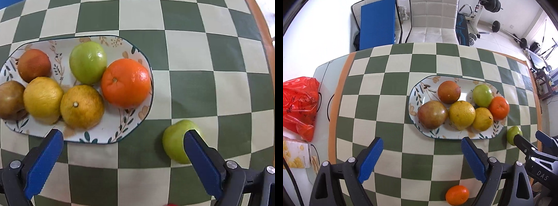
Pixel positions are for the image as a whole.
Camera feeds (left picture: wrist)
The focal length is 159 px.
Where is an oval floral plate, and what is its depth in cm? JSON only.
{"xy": [114, 136], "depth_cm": 20.1}
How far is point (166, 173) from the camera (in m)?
0.206
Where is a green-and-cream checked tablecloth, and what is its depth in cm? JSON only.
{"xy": [196, 46], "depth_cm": 24.4}
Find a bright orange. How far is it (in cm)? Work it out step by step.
Pixel: (125, 86)
Edges: (108, 102), (143, 65)
Size in pixels = √((143 - 108)² + (102 - 65)²) = 51 px
Real size ≈ 6.0 cm
Depth = focal length × real size / size in pixels = 159 × 6.0 / 51 = 18.7 cm
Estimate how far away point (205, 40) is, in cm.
24.6
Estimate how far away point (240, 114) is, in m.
0.213
